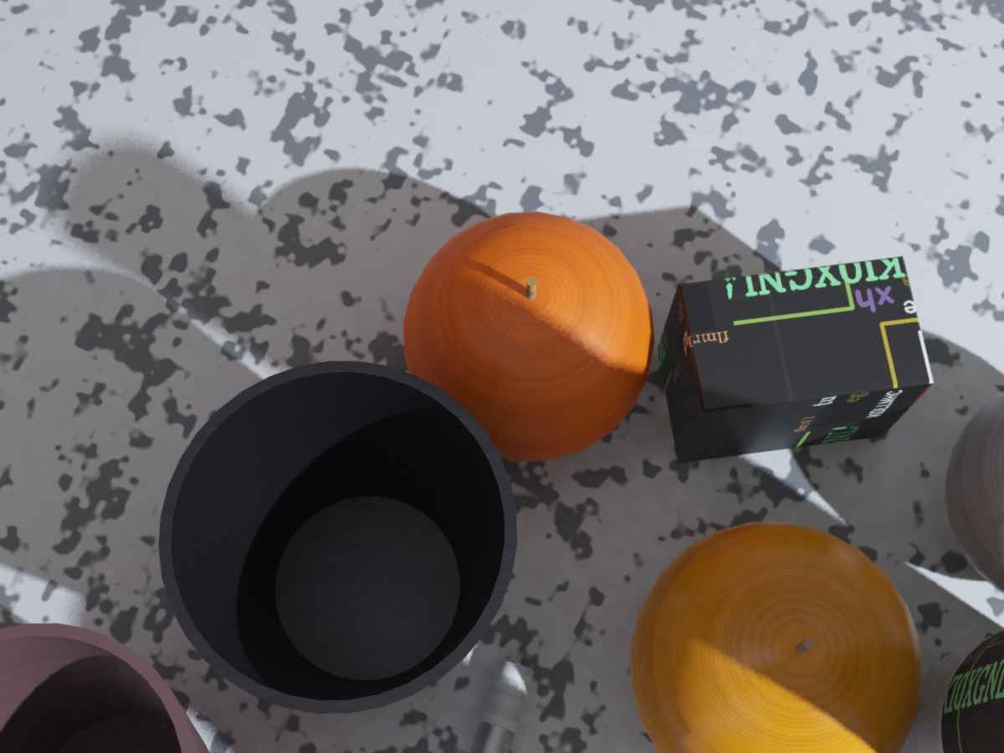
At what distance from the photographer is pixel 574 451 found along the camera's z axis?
0.404m

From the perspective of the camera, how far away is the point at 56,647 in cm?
34.0

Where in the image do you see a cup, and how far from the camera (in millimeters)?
[337,537], 423 millimeters

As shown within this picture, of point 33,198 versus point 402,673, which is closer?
point 402,673

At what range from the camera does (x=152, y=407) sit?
17.29 inches

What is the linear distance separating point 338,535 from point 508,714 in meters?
0.073

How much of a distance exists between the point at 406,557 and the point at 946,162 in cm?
21.7

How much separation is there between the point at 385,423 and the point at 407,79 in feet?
0.481

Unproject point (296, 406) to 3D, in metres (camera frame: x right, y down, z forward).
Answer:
(-0.053, 0.008, 0.366)

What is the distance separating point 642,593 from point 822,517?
60 millimetres

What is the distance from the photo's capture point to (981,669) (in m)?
0.351

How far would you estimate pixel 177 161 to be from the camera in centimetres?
46.5

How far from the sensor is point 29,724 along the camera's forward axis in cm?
37.9

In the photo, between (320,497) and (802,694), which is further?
(320,497)

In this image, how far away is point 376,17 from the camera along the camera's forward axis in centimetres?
48.1

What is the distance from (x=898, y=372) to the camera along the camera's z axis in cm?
38.4

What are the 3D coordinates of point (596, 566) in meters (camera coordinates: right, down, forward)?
(0.028, 0.057, 0.424)
